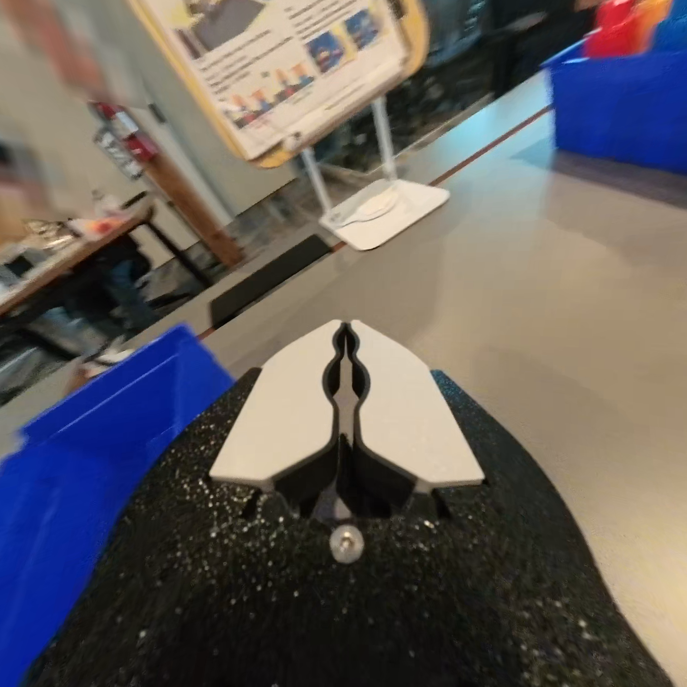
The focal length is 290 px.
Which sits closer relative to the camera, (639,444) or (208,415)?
(208,415)

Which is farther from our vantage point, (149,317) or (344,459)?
(149,317)

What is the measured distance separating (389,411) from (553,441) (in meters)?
0.178

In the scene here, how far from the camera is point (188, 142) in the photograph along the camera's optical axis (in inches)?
117.94

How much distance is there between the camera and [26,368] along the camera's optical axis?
3.096m

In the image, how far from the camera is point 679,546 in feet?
0.474

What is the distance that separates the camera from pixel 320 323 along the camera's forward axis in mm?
382

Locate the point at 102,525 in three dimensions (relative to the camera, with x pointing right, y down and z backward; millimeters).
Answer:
(-258, 195, -309)

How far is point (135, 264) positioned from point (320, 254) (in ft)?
6.851

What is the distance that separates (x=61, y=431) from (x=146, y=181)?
11.983 ft

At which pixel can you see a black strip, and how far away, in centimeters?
(267, 278), 52.9 centimeters

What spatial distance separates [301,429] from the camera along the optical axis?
0.075 meters

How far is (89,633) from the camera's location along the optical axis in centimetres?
4.3

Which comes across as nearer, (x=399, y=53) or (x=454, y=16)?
(x=399, y=53)

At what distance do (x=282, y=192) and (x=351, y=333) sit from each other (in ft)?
12.477

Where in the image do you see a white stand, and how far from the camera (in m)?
(386,212), 0.492 m

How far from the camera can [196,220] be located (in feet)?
7.295

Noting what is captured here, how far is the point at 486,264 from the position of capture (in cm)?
32.6

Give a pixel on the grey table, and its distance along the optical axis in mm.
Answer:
(502, 316), 274 mm

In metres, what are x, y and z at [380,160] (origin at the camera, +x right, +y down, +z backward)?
(0.348, -1.722, -2.706)
